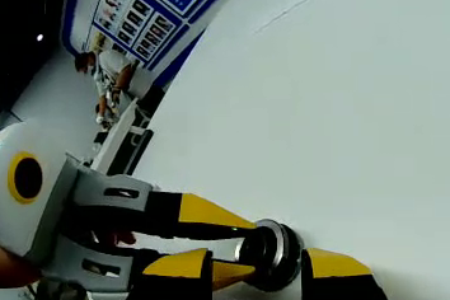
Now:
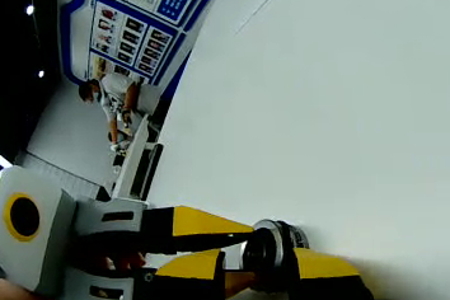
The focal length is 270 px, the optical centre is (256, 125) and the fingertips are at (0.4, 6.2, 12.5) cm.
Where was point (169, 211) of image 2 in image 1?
[177, 197]
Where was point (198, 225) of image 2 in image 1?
[204, 215]
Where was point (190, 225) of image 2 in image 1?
[195, 213]
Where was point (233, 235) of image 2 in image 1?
[236, 229]
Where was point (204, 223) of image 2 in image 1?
[209, 213]
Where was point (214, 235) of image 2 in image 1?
[217, 226]
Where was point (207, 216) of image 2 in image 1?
[214, 207]
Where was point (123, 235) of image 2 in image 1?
[124, 212]
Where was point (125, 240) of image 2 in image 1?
[124, 217]
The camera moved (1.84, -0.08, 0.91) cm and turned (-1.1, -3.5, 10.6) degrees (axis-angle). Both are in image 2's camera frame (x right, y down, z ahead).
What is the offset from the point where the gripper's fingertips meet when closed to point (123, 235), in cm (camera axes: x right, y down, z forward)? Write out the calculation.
In image 1: (124, 212)
Lens distortion: too large to triangulate
Depth ~ 15.0 cm
Right of the camera ~ -8.6 cm
Down from the camera ~ 7.2 cm
From the fingertips = (right, down, depth) - fingertips = (-8.6, 7.2, 15.0) - (0.4, 6.2, 12.5) = (-9.0, 1.0, 2.5) cm
Between the fingers? no
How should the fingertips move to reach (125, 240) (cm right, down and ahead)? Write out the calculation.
In image 1: (124, 217)
Lens distortion: too large to triangulate
Depth ~ 15.3 cm
Right of the camera ~ -8.8 cm
Down from the camera ~ 7.7 cm
From the fingertips = (right, down, depth) - fingertips = (-8.8, 7.7, 15.3) - (0.4, 6.2, 12.5) = (-9.2, 1.5, 2.8) cm
Between the fingers? no
